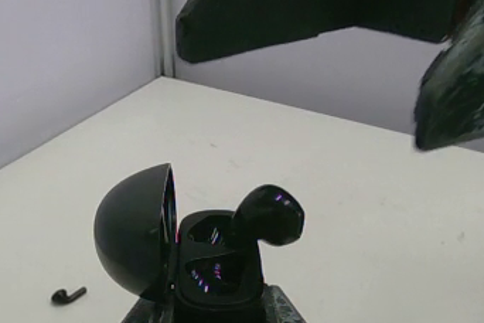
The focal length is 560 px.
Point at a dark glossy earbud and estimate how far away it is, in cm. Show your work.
Position in the image: (269, 216)
Edge pixels: (236, 209), (303, 220)
Size in pixels = sqrt((303 - 236)**2 + (220 - 209)**2) = 68 px
True size ~ 1.6 cm
Distance from the camera = focal length * true size / size in pixels = 560 * 1.6 / 68 = 13.2 cm
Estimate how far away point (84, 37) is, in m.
0.791
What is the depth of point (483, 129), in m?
0.111
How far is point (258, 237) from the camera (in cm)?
13.4
